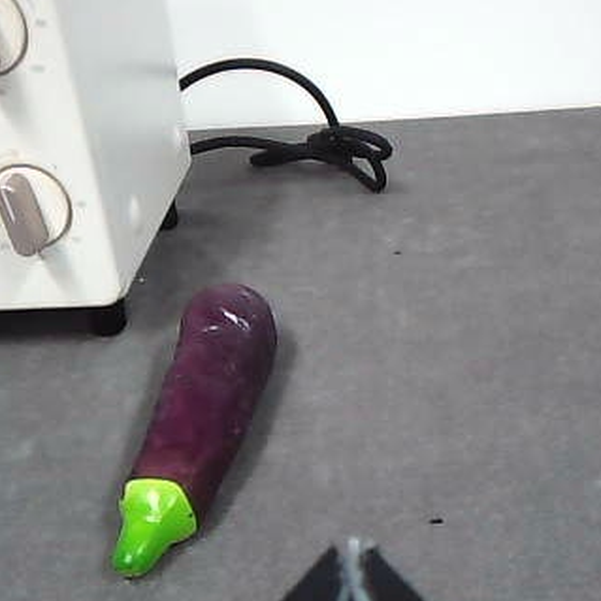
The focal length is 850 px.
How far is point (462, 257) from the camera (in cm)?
51.4
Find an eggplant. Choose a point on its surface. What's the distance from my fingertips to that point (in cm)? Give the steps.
Where the fingertips would meet: pixel (357, 566), depth ≈ 13.4 cm
Eggplant: pixel (219, 372), depth ≈ 34.2 cm
Ahead = object depth - fingertip depth = 34.2 - 13.4 = 20.8 cm
Right of the fingertips ≈ -5.6 cm
Down from the fingertips ≈ -3.8 cm
Straight-line distance = √(ahead² + right² + down²) = √(20.8² + (-5.6)² + (-3.8)²) = 21.9 cm
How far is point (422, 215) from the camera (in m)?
0.573
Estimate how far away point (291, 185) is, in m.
0.629
